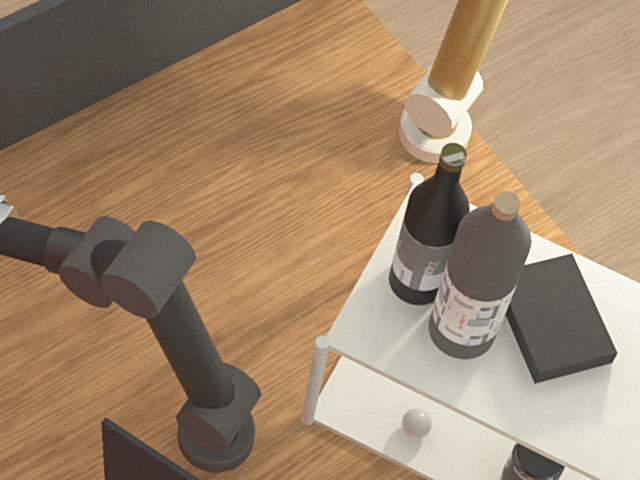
How far off is the ball located at (x=416, y=423) from the box located at (x=558, y=321) (m)? Roughly is fine. -> 0.3 meters
Has the ball located at (x=416, y=423) got more than 0.97 meters of space between it and the camera? -> yes
In terms of depth, which comes first from the camera: the spot at pixel (x=388, y=397) or the spot at pixel (x=492, y=219)? -> the spot at pixel (x=492, y=219)
